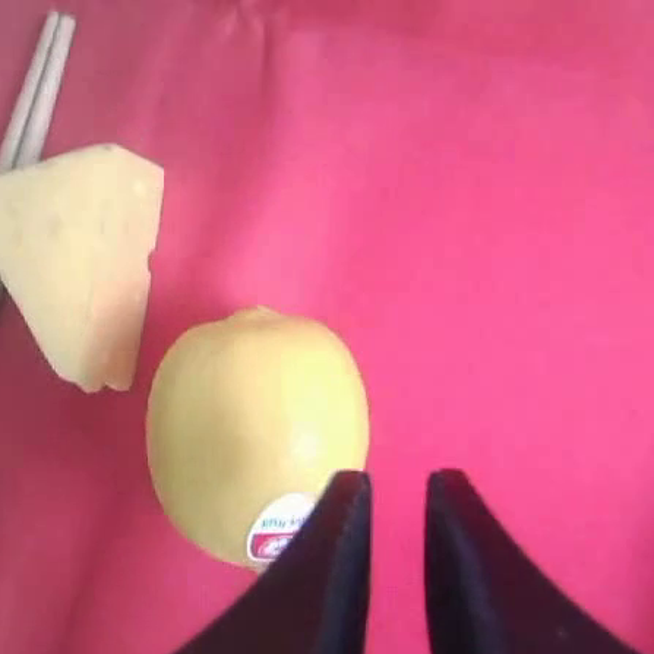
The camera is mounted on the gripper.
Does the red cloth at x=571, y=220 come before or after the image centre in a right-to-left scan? before
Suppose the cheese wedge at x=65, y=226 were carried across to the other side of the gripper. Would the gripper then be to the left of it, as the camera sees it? yes
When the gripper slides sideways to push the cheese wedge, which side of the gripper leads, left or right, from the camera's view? left
